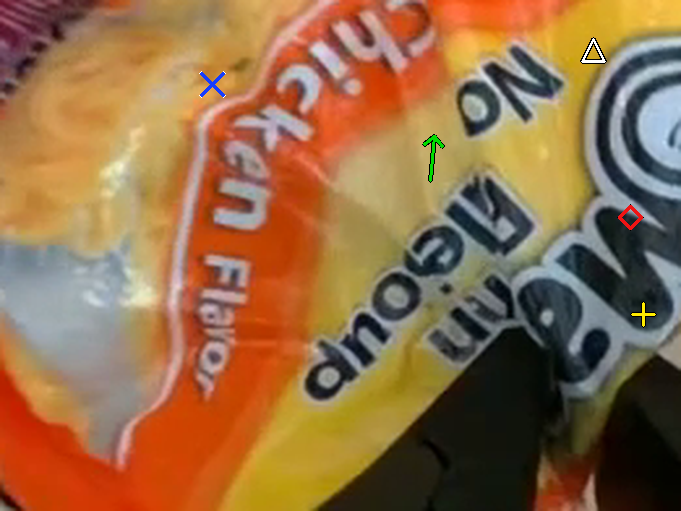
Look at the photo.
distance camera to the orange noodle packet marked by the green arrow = 10.5 centimeters
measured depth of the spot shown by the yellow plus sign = 8.9 centimeters
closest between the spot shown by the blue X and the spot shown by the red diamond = The spot shown by the red diamond
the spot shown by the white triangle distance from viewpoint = 9.3 centimeters
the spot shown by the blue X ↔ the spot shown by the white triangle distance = 5.6 centimeters
